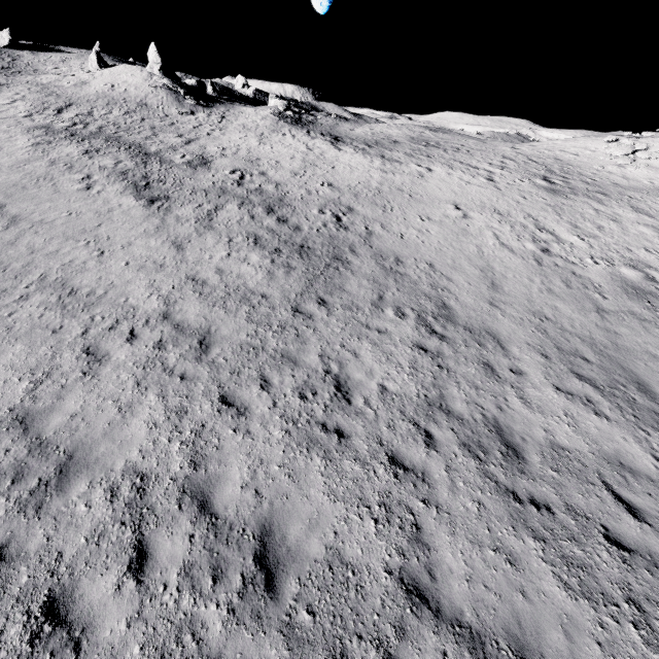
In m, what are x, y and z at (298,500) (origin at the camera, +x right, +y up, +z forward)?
(-0.58, -3.17, 6.10)

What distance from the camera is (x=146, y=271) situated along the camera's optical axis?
11.8 meters

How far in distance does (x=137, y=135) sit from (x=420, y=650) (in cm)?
3328

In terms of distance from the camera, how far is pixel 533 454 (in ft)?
24.7

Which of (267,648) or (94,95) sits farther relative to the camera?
(94,95)

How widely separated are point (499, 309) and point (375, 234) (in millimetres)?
6887

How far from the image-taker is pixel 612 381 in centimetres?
989

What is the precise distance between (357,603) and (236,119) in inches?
1630

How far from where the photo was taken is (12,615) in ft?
14.6

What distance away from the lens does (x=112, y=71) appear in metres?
39.8

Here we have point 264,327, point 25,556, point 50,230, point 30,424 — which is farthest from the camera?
point 50,230

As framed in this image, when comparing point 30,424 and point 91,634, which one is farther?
point 30,424

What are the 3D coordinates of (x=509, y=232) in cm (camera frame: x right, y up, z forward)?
(1006, 545, 1845)

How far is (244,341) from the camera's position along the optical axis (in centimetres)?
955

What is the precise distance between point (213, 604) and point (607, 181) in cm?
3491

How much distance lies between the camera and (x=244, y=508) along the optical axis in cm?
590

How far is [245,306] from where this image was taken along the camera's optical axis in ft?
35.4

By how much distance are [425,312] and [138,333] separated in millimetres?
9147

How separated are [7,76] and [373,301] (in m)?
55.1

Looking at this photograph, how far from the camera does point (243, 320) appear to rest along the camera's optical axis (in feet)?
33.6

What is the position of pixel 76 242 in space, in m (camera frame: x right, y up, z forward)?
(-9.84, 3.39, 12.83)

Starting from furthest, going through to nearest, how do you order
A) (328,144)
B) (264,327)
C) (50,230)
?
(328,144) → (50,230) → (264,327)
